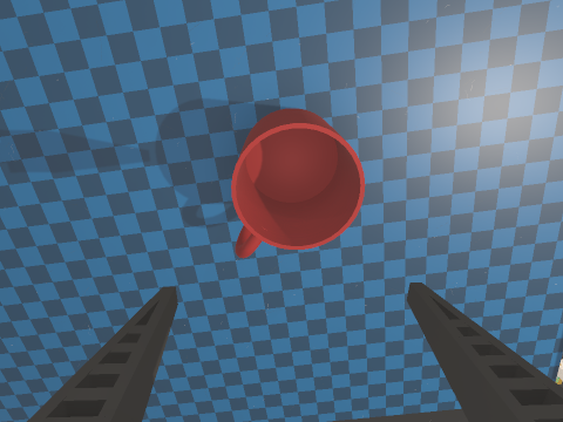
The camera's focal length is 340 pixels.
Operator: What depth does the camera see the mug at (294,183) at? No need to be exact.
Robot: 31 centimeters
Operator: which one closer to camera, the point at (282,54) or the point at (479,315)?
Robot: the point at (282,54)
Operator: How much farther into the scene does the point at (511,204) lie than the point at (319,14)? No need to be exact.
Robot: 6 centimeters
Operator: From where this photo was taken, how far away is the point at (271,106)? No need to be exact.
Robot: 29 centimeters
Operator: If you stretched a string from the point at (271,106) straight to the mug at (294,183), how long would it be? No need to be exact.
Robot: 7 centimeters
Operator: Find the distance between the point at (323,201) and the camera. No need to be exact.
Robot: 29 centimeters
